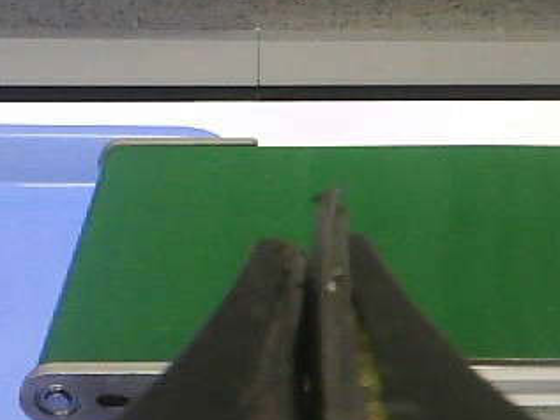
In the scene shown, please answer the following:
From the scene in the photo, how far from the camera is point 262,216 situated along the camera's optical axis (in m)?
0.401

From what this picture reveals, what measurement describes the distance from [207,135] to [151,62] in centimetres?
11.0

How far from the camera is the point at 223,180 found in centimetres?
42.4

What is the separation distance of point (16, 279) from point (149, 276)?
0.409 ft

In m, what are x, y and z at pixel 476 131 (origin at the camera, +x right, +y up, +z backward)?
(0.132, 0.053, -0.579)

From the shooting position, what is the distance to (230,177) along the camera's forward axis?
0.425 metres

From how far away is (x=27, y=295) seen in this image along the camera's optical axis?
1.483 ft

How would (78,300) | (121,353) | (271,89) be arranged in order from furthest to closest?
(271,89)
(78,300)
(121,353)

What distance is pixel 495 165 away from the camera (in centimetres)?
43.5

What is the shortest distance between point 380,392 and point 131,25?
0.535 metres

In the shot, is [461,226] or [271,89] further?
[271,89]

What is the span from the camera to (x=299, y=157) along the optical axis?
1.445 ft

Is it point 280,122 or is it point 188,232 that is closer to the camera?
point 188,232

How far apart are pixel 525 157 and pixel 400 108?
7.03 inches

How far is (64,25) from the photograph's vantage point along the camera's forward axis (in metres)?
0.584

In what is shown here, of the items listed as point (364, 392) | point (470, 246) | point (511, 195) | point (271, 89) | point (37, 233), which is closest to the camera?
point (364, 392)

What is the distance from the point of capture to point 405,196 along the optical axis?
0.413m

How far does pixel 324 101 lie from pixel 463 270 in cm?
27.2

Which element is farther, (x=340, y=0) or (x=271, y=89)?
(x=271, y=89)

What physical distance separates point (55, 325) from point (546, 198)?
0.746 ft

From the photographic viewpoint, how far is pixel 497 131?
1.898ft

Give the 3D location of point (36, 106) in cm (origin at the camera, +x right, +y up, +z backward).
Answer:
(-17.1, 7.3, -61.1)

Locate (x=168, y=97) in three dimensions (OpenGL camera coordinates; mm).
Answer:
(-80, 81, -622)
